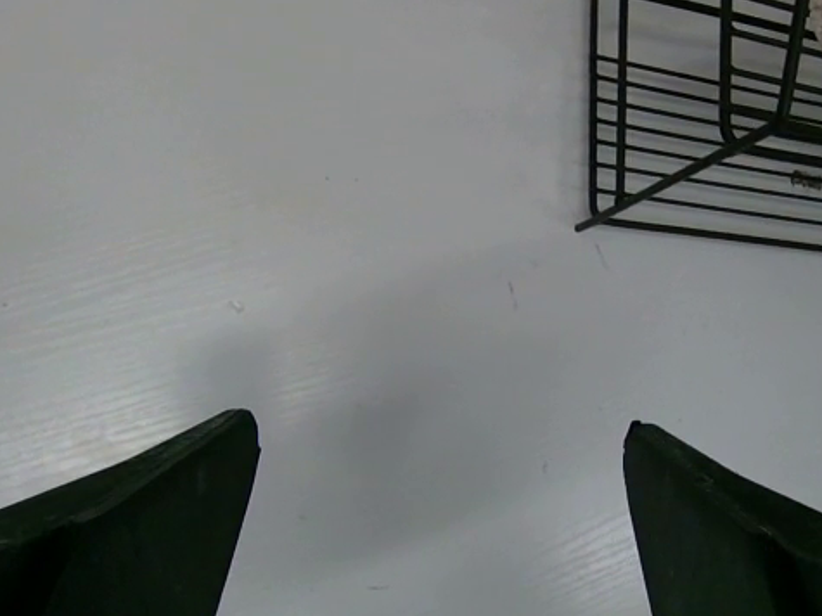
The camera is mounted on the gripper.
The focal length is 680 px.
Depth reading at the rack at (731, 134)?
28 centimeters

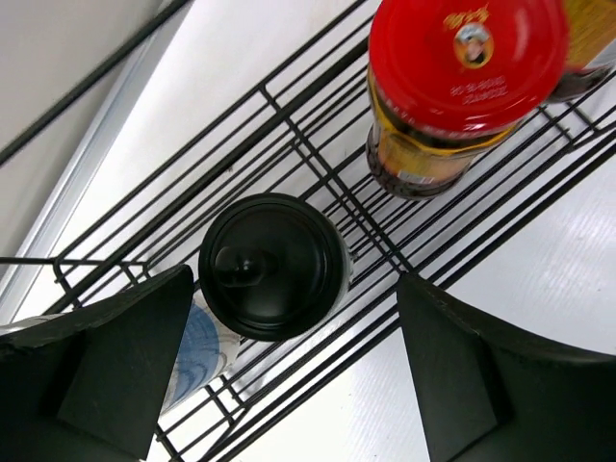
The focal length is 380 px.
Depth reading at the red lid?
13 centimeters

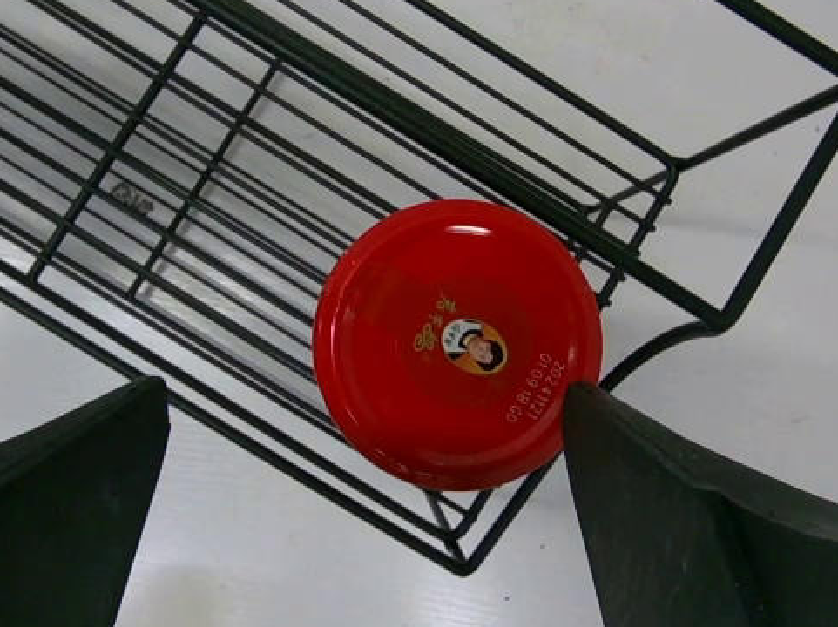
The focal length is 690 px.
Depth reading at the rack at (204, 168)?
42 centimeters

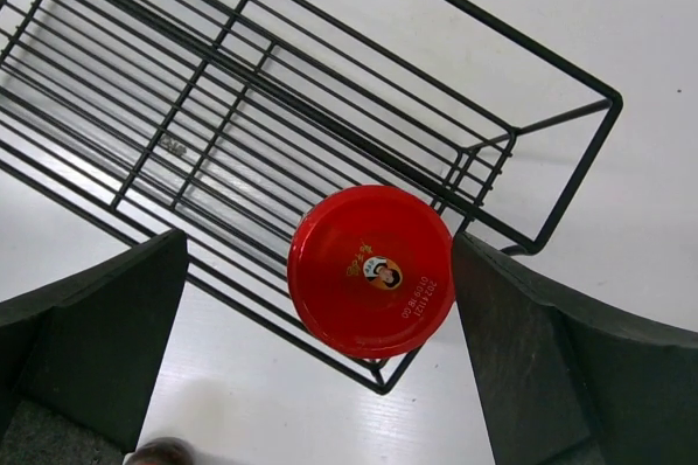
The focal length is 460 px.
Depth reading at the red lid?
17 centimeters

